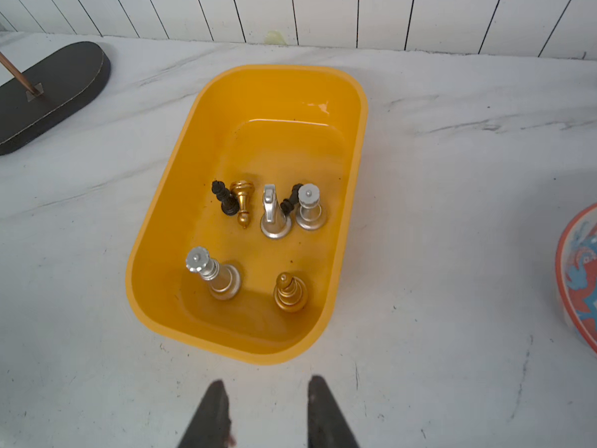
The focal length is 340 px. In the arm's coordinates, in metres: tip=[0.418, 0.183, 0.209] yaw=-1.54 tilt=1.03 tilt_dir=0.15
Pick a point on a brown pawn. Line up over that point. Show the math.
Brown pawn: at (289, 292)
Spot straight below the gripper: (314, 417)
Offset right in the image ≈ -0.011 m
Offset up in the image ≈ 0.077 m
Image right, in the arm's axes = (cos(yaw), sin(yaw)) = (cos(-1.54), sin(-1.54)) = (0.031, -1.000)
Image up, in the arm's axes = (-sin(yaw), cos(yaw)) = (1.000, 0.031)
Move = offset right × image right + offset up × image up = -0.011 × (0.031, -1.000) + 0.077 × (1.000, 0.031) = (0.077, 0.013) m
Goal = tip + move = (0.418, 0.183) + (0.077, 0.013) = (0.495, 0.196) m
Distance to move = √(0.077² + 0.013²) = 0.078 m
Already lined up (within 0.02 m)? 0.078 ≥ 0.02, so no
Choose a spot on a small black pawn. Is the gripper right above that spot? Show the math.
Small black pawn: at (226, 196)
Spot straight below the gripper: (314, 417)
Offset right in the image ≈ -0.071 m
Offset up in the image ≈ 0.169 m
Image right, in the arm's axes = (cos(yaw), sin(yaw)) = (cos(-1.54), sin(-1.54)) = (0.031, -1.000)
Image up, in the arm's axes = (-sin(yaw), cos(yaw)) = (1.000, 0.031)
Move = offset right × image right + offset up × image up = -0.071 × (0.031, -1.000) + 0.169 × (1.000, 0.031) = (0.167, 0.076) m
Goal = tip + move = (0.418, 0.183) + (0.167, 0.076) = (0.585, 0.259) m
Distance to move = √(0.167² + 0.076²) = 0.183 m
Lined up (within 0.02 m)? 0.183 ≥ 0.02, so no
